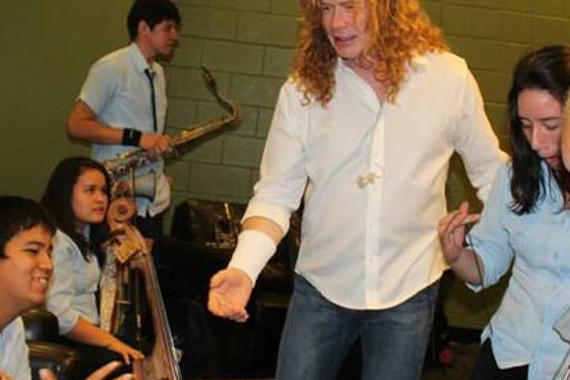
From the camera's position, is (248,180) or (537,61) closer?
(537,61)

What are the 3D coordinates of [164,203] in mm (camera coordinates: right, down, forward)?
(-605, 69, 5235)

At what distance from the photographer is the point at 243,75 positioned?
6628mm

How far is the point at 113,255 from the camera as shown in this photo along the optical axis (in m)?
3.89

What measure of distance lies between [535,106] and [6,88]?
4029mm

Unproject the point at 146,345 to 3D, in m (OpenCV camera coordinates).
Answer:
(-0.54, 0.61, 4.08)

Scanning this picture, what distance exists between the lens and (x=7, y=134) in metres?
5.70

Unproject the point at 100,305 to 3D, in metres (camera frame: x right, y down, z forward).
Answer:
(-0.69, 0.43, 3.93)

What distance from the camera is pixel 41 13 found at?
571cm

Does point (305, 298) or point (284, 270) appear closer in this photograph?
point (305, 298)

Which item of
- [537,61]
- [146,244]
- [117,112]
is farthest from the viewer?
[117,112]

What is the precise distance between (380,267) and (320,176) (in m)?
0.28

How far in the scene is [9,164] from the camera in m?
5.71

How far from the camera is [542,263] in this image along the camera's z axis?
2.33m

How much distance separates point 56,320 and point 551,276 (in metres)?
1.74

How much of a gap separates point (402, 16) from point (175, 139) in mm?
2887

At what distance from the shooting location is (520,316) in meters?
2.32

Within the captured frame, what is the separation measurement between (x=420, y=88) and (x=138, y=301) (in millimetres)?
1820

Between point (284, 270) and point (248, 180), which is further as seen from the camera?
point (248, 180)

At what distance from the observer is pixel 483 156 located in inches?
107

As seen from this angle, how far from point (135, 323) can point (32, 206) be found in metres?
1.36

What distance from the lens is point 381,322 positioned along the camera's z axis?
255cm

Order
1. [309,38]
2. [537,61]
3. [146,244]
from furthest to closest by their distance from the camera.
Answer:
[146,244], [309,38], [537,61]
